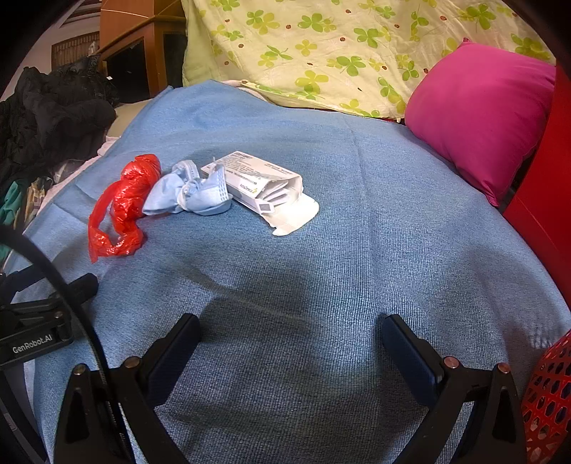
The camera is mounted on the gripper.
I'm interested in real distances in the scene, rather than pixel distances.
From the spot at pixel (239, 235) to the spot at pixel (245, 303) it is 55 millimeters.
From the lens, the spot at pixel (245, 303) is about 118 millimeters away.
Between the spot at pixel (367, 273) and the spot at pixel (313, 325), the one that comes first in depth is the spot at pixel (313, 325).
